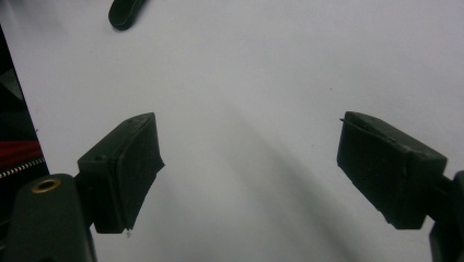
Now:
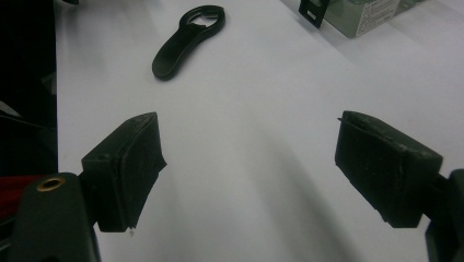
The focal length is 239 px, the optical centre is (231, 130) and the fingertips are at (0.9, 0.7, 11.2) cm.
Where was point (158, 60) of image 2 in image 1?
[114, 9]
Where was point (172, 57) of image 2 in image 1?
[128, 4]
